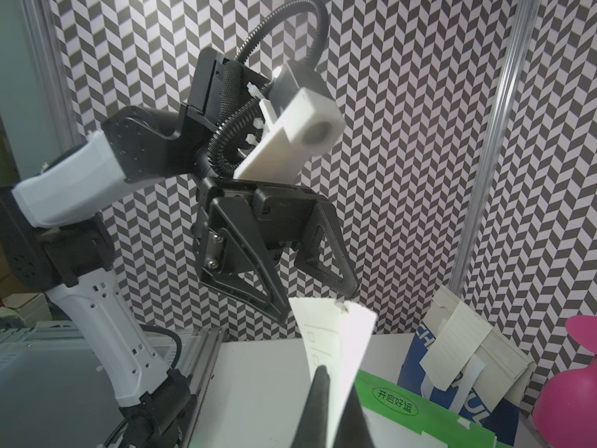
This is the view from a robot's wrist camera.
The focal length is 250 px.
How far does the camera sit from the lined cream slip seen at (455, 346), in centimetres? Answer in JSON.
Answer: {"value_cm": 40.6}
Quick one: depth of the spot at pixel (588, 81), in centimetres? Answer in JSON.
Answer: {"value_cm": 44.1}
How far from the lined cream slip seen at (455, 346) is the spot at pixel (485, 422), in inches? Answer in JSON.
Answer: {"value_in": 16.7}
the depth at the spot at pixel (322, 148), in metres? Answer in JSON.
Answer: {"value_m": 0.178}
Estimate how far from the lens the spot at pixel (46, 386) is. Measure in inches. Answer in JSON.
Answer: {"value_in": 22.5}
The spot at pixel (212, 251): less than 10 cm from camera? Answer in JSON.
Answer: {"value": false}
